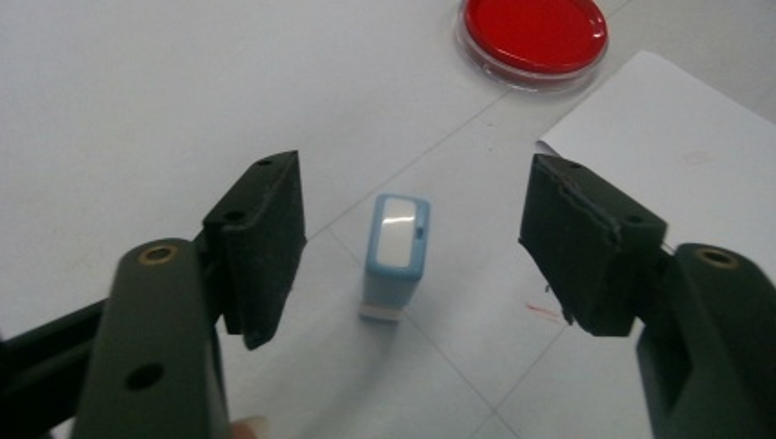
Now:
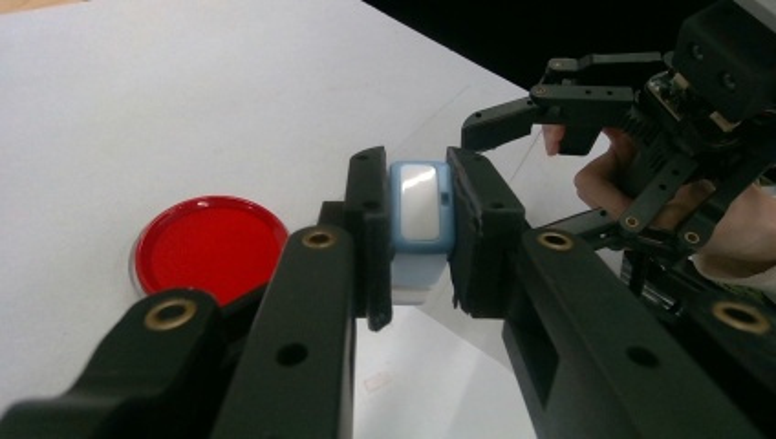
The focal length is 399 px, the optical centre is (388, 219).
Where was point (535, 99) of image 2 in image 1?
moved
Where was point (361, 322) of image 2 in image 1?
[673, 107]
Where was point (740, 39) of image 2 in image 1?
out of view
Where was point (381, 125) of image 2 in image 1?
out of view
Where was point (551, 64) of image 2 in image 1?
moved
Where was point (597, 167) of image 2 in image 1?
out of view
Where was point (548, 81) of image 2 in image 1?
moved
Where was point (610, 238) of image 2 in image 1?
moved
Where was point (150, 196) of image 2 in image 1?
out of view
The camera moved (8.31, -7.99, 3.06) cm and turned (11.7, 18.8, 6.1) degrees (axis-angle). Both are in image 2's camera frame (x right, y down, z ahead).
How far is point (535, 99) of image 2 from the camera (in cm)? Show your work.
Same point in image 1: it moved, so can't triangulate
Depth ≈ 20.4 cm
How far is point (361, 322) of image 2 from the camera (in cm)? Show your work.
Same point in image 1: (673, 107)
Lens distortion: small
Corrected for the turn = (673, 107) rotated by (-11.7, -18.8, -6.1) degrees = (495, 184)
Disparity in y = 184 − 322 = -138 px
Pixels from centre = 184 − 219 = -35 px
Depth = (focal length × move down − pixels from centre × move ahead) ÷ disparity = (399 × (-7.99) − (-35) × 3.06) ÷ (-138) = (-3188.01 − (-107.1)) ÷ (-138) = -3080.91 ÷ (-138) = 22.3 cm
